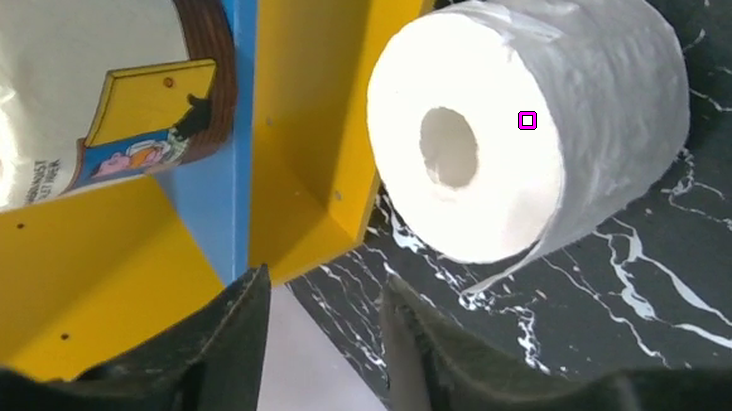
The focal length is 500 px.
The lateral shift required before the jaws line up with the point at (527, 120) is 7.3 cm right.
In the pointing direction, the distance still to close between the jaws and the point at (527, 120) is 5.8 cm.
